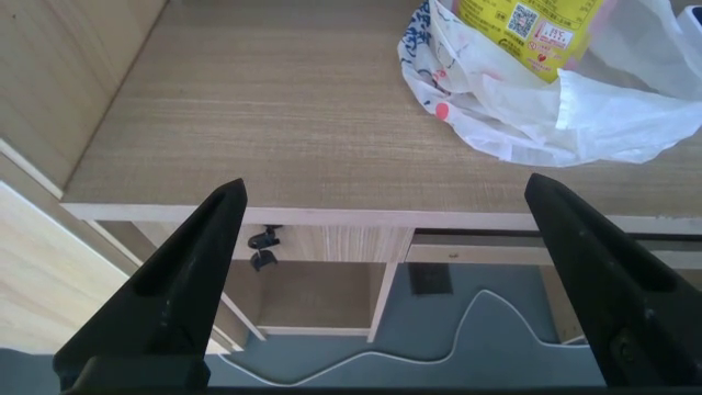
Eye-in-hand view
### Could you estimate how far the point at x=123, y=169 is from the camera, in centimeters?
approximately 30.5 centimeters

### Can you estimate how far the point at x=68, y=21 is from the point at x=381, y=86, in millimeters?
approximately 282 millimeters

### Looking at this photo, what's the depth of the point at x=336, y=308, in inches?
approximately 31.0 inches

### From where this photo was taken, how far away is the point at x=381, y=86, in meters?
approximately 0.374 meters

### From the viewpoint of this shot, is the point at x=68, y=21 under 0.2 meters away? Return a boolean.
false

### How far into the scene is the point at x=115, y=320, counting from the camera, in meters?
approximately 0.071 meters

